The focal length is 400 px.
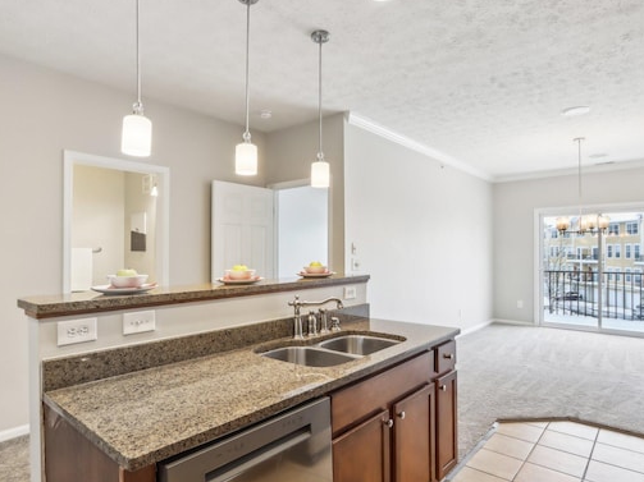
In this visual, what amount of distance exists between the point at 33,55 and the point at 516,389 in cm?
488

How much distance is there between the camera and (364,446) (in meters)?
1.61

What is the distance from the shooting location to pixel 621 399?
12.1 feet

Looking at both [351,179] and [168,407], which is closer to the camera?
[168,407]

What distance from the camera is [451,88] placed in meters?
3.45

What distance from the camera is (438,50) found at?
2.79m

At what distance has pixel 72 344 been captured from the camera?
1355mm

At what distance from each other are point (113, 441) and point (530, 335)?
21.6 feet

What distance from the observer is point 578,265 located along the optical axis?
22.7ft

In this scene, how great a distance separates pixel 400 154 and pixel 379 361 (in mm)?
3547

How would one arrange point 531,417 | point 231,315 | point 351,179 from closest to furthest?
point 231,315
point 531,417
point 351,179

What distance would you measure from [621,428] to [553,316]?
171 inches

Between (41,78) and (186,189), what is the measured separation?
1.38m

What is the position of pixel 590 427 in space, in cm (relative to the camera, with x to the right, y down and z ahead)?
(206, 144, 316)

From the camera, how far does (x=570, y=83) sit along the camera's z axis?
132 inches

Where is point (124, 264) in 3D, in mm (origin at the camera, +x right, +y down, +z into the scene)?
(-2631, 308, 5181)

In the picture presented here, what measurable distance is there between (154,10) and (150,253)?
10.00ft

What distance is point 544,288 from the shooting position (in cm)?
711

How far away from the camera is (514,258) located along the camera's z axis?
727 centimetres

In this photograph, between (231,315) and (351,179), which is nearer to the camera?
(231,315)

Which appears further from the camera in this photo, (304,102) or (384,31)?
(304,102)

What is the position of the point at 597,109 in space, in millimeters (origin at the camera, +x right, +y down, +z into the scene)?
(2614, -1255, 3955)

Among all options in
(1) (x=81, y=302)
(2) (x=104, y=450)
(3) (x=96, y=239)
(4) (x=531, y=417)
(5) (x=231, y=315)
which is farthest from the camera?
(3) (x=96, y=239)
